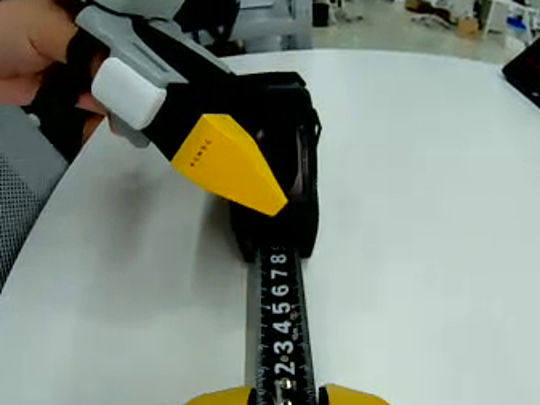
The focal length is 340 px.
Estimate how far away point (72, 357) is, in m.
0.142
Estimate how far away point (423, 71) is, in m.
0.408
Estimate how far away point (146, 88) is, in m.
0.123
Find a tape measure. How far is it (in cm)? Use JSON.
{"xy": [286, 380], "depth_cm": 11.4}
